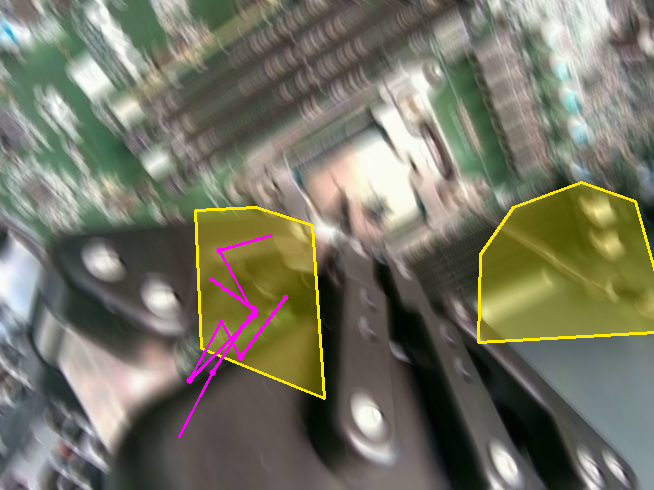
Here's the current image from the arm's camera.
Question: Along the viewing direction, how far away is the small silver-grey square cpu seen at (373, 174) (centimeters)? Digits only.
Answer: 17.1

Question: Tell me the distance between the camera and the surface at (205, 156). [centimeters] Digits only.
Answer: 16.7

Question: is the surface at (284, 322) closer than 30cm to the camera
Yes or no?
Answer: yes

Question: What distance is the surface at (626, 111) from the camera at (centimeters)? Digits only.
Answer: 17.2

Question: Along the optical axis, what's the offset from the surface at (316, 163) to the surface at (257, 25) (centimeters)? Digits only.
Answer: -2.3

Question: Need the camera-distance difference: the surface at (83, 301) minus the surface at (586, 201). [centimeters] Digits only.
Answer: -11.2

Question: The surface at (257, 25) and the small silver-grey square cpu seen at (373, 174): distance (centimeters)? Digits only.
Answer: 7.2

